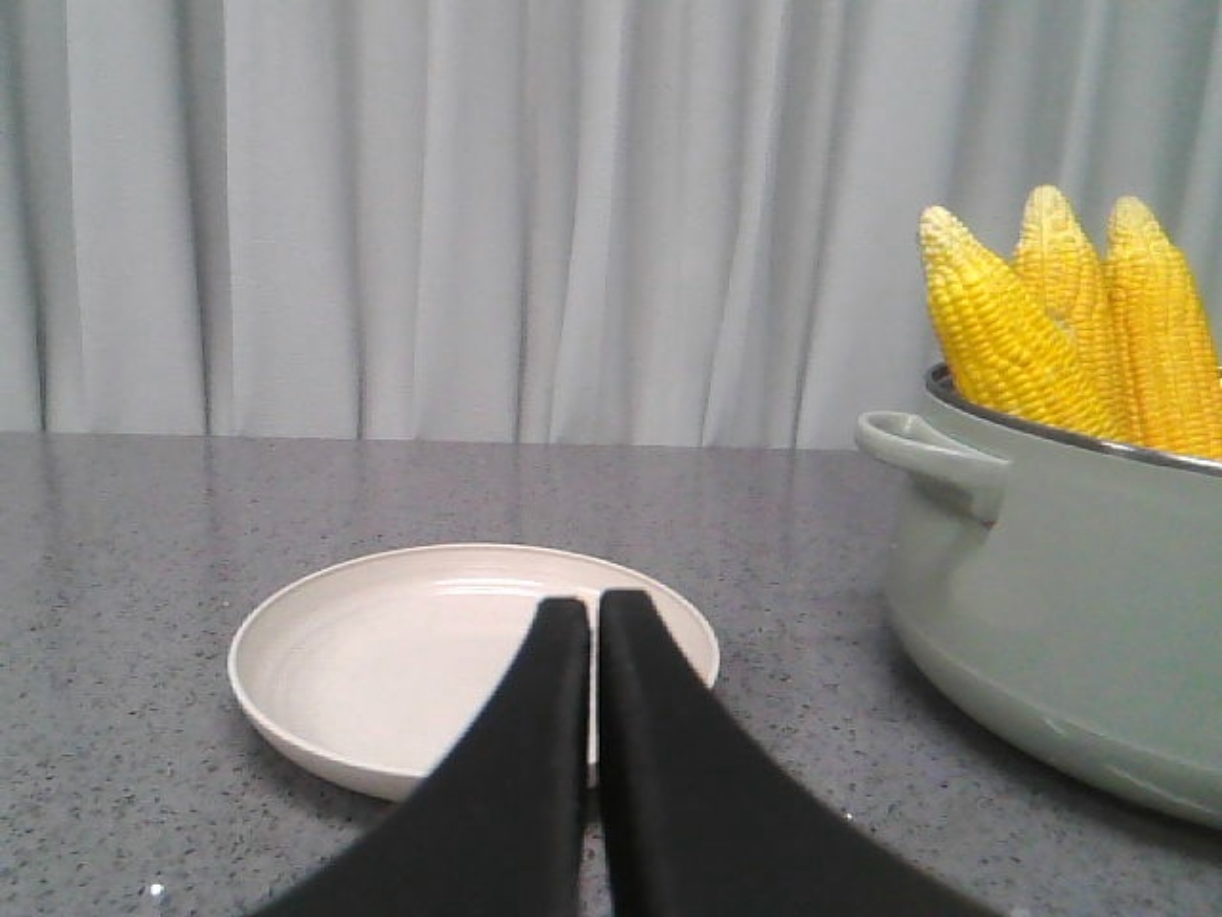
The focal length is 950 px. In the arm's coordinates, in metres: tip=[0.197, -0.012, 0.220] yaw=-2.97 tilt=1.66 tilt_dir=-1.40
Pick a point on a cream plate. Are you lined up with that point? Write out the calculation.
Cream plate: pixel (363, 669)
Where the gripper would land, going straight down: below the picture
Error right in the picture ≈ -0.081 m
Error up in the picture ≈ 0.252 m
Picture right, in the arm's axes = (cos(yaw), sin(yaw)) = (cos(-2.97), sin(-2.97)) = (-0.985, -0.171)
Picture up, in the arm's axes = (-sin(yaw), cos(yaw)) = (0.171, -0.985)
Move = error right · picture right + error up · picture up = -0.081 · (-0.985, -0.171) + 0.252 · (0.171, -0.985) = (0.123, -0.234) m
Goal = tip + move = (0.197, -0.012) + (0.123, -0.234) = (0.320, -0.246) m
Length of the move = √(0.123² + (-0.234)²) = 0.264 m
Lined up (within 0.02 m)? 0.264 ≥ 0.02, so no
